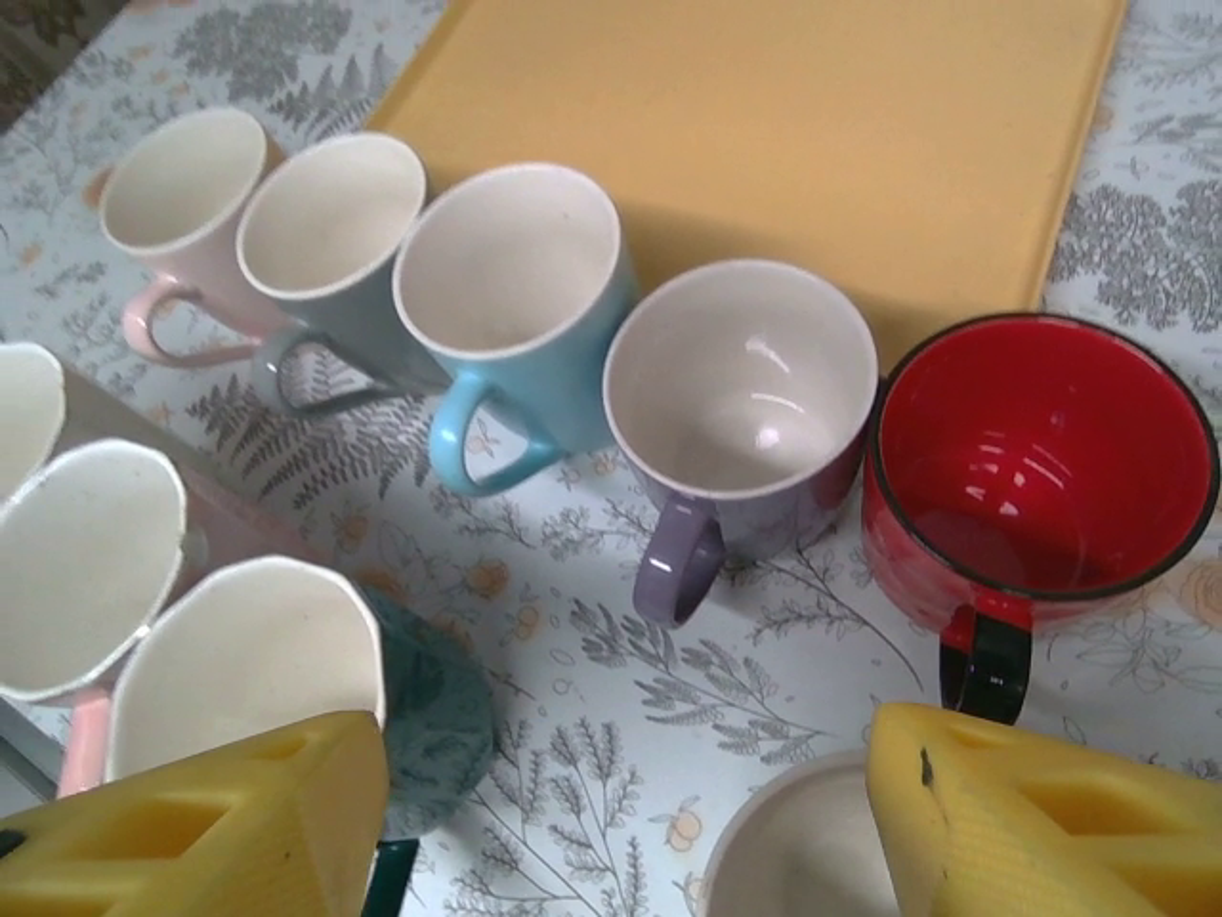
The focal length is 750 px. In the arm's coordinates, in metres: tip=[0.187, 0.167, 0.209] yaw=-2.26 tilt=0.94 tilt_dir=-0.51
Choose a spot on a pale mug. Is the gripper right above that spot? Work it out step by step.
Pale mug: pixel (802, 849)
Where the gripper would land: (750, 805)
Error right in the image ≈ 0.018 m
Error up in the image ≈ -0.014 m
Image right, in the arm's axes = (cos(yaw), sin(yaw)) = (cos(-2.26), sin(-2.26)) = (-0.636, -0.772)
Image up, in the arm's axes = (-sin(yaw), cos(yaw)) = (0.772, -0.636)
Move = error right × image right + error up × image up = 0.018 × (-0.636, -0.772) + (-0.014) × (0.772, -0.636) = (-0.022, -0.005) m
New position = tip + move = (0.187, 0.167) + (-0.022, -0.005) = (0.165, 0.162) m
Length of the move = √((-0.022)² + (-0.005)²) = 0.023 m
Lined up (within 0.02 m)? 0.023 ≥ 0.02, so no
